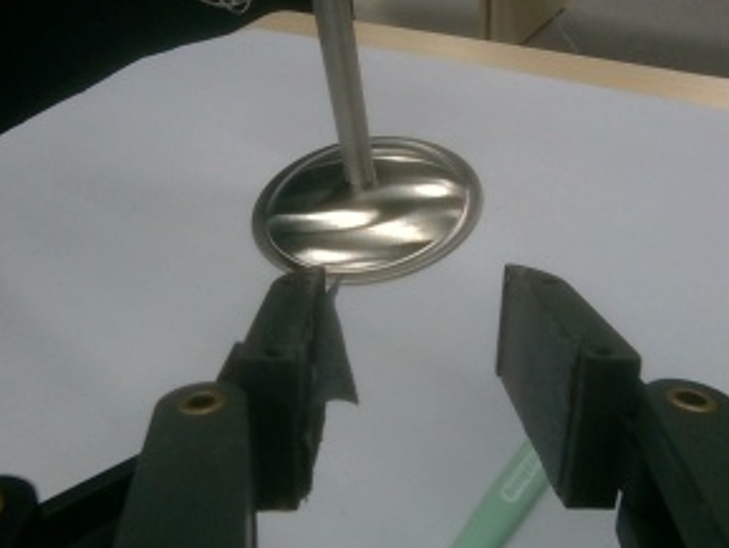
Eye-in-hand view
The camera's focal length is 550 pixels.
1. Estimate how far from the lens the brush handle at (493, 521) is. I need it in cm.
20.3
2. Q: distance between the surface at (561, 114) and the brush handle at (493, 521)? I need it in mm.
298
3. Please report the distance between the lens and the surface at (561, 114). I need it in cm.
39.5
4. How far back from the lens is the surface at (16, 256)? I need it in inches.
14.7
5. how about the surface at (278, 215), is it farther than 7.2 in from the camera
Yes
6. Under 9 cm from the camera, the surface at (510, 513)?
No
